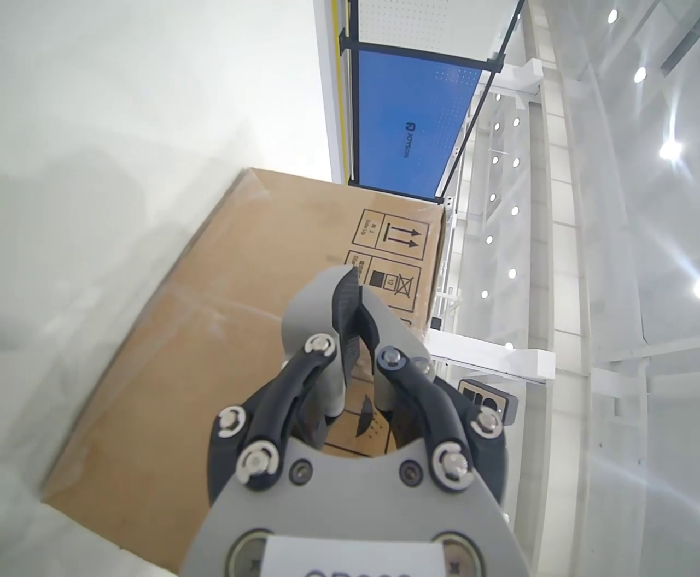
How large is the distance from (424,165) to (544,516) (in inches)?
312.42

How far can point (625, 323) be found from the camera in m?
6.093

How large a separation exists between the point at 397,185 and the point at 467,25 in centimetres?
155.2

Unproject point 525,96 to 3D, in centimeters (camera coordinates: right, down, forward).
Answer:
(609.4, -696.1, 896.1)

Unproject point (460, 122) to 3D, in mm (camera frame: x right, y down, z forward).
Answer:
(870, -1407, 2155)

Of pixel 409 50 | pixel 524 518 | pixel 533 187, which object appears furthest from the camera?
pixel 533 187

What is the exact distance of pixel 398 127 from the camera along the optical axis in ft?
7.681

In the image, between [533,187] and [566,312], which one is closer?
[566,312]

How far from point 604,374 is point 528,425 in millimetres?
2326

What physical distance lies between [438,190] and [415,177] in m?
0.308

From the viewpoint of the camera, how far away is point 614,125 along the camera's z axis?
6.865m

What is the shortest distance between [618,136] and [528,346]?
6.591 meters

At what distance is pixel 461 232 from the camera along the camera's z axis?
9974 mm

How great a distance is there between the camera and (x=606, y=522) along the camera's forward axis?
4789 mm

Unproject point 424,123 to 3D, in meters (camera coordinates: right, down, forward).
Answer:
(0.582, -1.445, 2.248)

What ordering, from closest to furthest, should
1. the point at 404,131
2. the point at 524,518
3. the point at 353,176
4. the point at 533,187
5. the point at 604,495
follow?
the point at 404,131 < the point at 353,176 < the point at 604,495 < the point at 524,518 < the point at 533,187

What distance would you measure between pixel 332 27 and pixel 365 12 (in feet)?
0.867

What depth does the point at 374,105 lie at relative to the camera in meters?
2.210

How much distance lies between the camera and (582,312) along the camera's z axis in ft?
22.872

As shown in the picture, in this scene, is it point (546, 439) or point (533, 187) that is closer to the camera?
point (546, 439)

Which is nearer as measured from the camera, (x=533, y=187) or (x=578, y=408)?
(x=578, y=408)

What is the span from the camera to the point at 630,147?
6.402 meters

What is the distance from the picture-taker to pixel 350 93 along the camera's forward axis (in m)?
2.195
